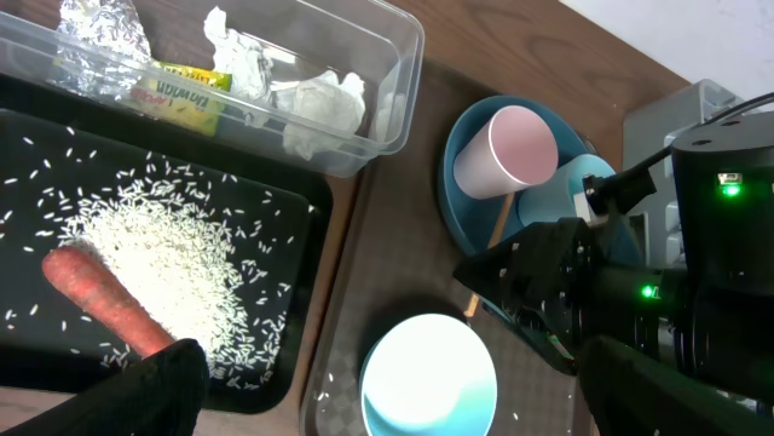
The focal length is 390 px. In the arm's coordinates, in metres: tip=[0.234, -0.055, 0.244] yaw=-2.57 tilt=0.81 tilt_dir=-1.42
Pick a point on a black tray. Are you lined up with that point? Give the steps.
Black tray: pixel (272, 309)
Where the gripper would land if lowered straight down: (267, 333)
Error right in the image ≈ 0.003 m
Error up in the image ≈ 0.019 m
Image right, in the arm's axes = (cos(yaw), sin(yaw)) = (cos(-2.57), sin(-2.57)) = (-0.841, -0.541)
Image up, in the arm's axes = (-sin(yaw), cos(yaw)) = (0.541, -0.841)
Move = error right × image right + error up × image up = 0.003 × (-0.841, -0.541) + 0.019 × (0.541, -0.841) = (0.008, -0.018) m
New position = tip + move = (0.234, -0.055) + (0.008, -0.018) = (0.242, -0.073) m
Length of the move = √(0.008² + (-0.018)²) = 0.01970 m
Lined up (within 0.02 m)? 0.01970 < 0.02, so yes
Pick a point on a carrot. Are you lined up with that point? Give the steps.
Carrot: pixel (104, 297)
Where the gripper would land if lowered straight down: (267, 333)
Error right in the image ≈ -0.112 m
Error up in the image ≈ 0.024 m
Image right, in the arm's axes = (cos(yaw), sin(yaw)) = (cos(-2.57), sin(-2.57)) = (-0.841, -0.541)
Image up, in the arm's axes = (-sin(yaw), cos(yaw)) = (0.541, -0.841)
Move = error right × image right + error up × image up = -0.112 × (-0.841, -0.541) + 0.024 × (0.541, -0.841) = (0.107, 0.040) m
New position = tip + move = (0.234, -0.055) + (0.107, 0.040) = (0.341, -0.015) m
Length of the move = √(0.107² + 0.040²) = 0.114 m
Lined up (within 0.02 m)? 0.114 ≥ 0.02, so no
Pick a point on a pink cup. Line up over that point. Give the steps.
Pink cup: pixel (514, 153)
Where the gripper would land if lowered straight down: (267, 333)
Error right in the image ≈ 0.191 m
Error up in the image ≈ 0.156 m
Image right, in the arm's axes = (cos(yaw), sin(yaw)) = (cos(-2.57), sin(-2.57)) = (-0.841, -0.541)
Image up, in the arm's axes = (-sin(yaw), cos(yaw)) = (0.541, -0.841)
Move = error right × image right + error up × image up = 0.191 × (-0.841, -0.541) + 0.156 × (0.541, -0.841) = (-0.076, -0.235) m
New position = tip + move = (0.234, -0.055) + (-0.076, -0.235) = (0.158, -0.290) m
Length of the move = √((-0.076)² + (-0.235)²) = 0.247 m
Lined up to begin with (within 0.02 m)? 0.247 ≥ 0.02, so no
